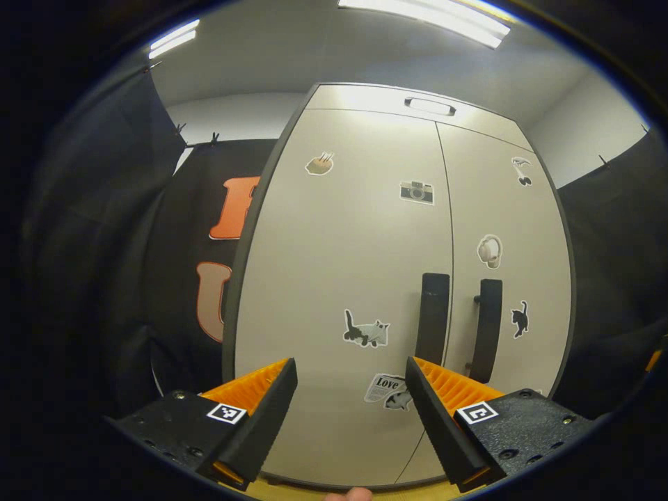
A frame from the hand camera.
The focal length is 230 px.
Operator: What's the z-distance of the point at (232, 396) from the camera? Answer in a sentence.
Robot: From the look of it, the point at (232, 396) is 3.2 inches from the camera.
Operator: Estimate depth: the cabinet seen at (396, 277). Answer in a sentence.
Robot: The picture puts the cabinet seen at (396, 277) at a depth of 9.4 inches.
